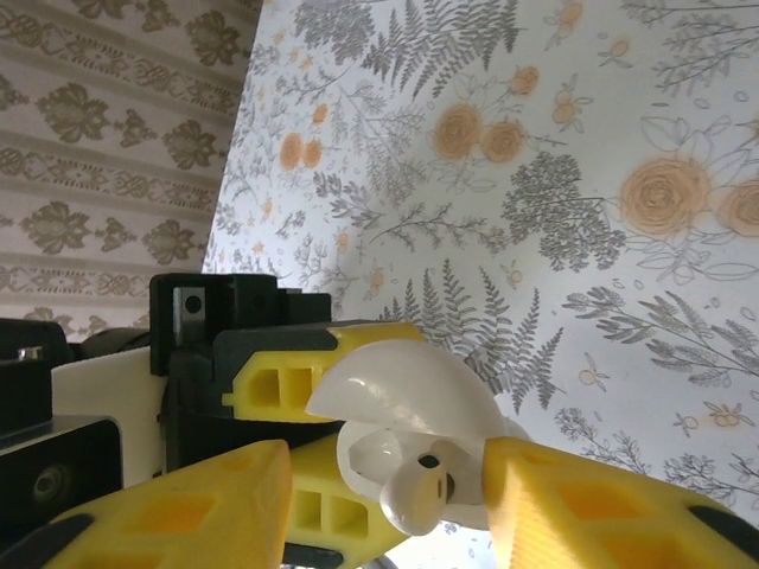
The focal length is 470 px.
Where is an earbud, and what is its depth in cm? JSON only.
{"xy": [415, 494], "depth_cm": 9.3}
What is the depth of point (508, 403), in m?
0.293
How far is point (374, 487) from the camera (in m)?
0.111
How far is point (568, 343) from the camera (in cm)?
26.8
